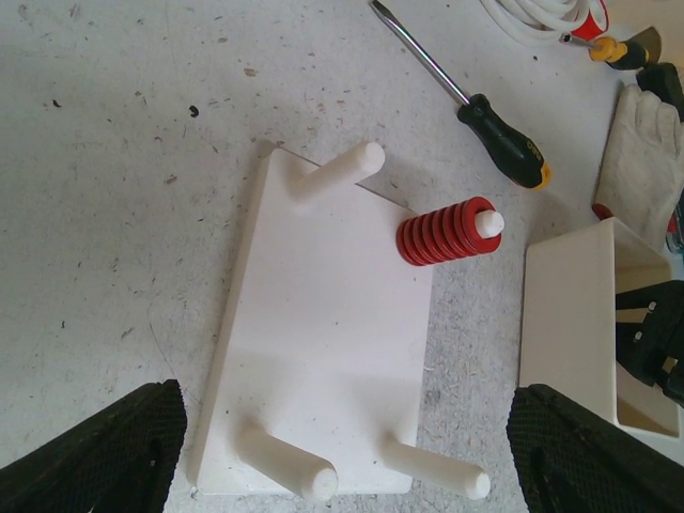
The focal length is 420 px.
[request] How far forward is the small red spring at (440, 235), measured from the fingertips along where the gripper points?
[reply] 5.3 inches
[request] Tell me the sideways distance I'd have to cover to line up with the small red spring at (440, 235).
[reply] Right by 1.8 inches
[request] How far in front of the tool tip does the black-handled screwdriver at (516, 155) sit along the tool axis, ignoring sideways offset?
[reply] 10.2 inches
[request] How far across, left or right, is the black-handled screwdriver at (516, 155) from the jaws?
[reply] Right by 5.1 inches
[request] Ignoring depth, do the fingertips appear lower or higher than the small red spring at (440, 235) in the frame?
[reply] Lower
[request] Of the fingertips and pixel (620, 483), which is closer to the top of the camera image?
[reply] The fingertips
